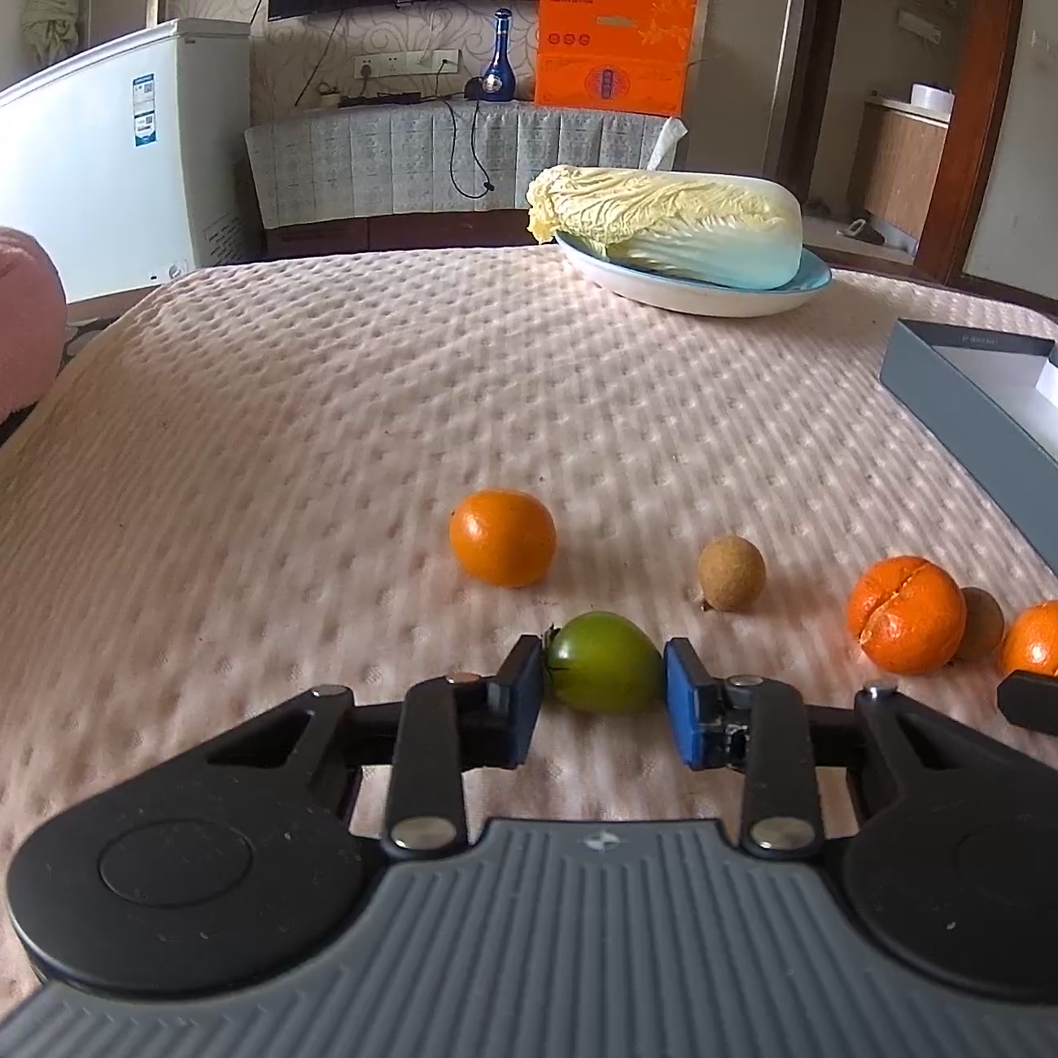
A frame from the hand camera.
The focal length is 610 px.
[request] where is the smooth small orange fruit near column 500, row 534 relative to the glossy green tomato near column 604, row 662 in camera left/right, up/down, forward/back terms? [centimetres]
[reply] Left 3.1 cm / up 2.9 cm / forward 3.8 cm
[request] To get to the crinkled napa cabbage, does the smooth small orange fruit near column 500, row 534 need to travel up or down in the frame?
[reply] Up
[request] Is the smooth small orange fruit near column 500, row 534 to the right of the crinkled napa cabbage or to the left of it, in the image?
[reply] Left
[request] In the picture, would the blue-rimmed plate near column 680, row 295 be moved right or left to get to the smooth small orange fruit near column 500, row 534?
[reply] Left
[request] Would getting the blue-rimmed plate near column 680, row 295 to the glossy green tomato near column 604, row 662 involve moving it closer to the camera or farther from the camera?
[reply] Closer
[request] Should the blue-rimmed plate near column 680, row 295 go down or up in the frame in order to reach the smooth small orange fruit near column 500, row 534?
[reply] Down
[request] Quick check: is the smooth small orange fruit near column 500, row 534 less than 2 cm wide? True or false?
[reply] False
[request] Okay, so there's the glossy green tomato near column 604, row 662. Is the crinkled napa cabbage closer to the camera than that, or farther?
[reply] Farther
